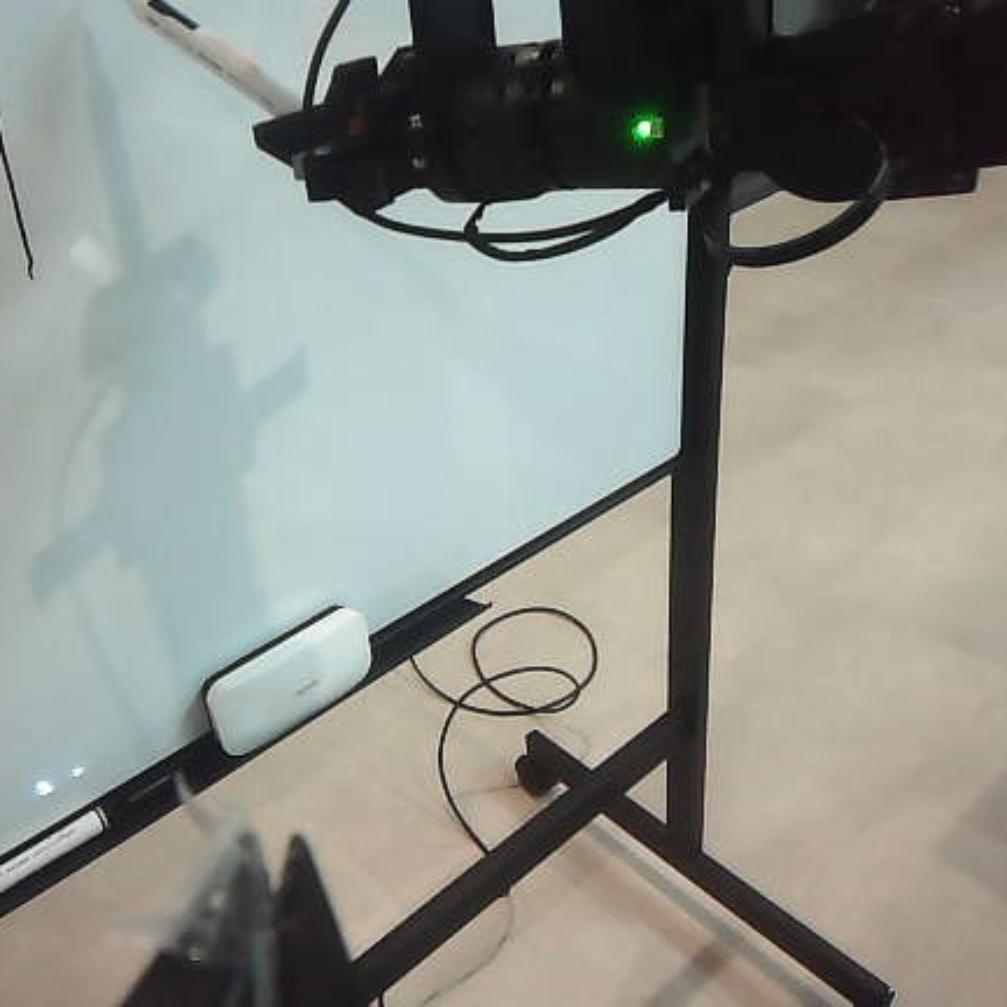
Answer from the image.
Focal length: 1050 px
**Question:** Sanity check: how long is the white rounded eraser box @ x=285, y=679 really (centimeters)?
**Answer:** 13.5 centimeters.

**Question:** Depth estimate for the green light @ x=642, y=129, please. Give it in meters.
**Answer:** 0.376 meters.

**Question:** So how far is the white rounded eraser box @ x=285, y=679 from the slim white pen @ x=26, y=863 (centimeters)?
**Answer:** 20.0 centimeters.

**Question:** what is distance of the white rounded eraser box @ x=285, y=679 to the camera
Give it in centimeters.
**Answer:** 74.5 centimeters.

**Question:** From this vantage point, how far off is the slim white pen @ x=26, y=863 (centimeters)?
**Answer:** 67.4 centimeters.

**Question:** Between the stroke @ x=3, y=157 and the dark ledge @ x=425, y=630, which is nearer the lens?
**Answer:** The stroke.

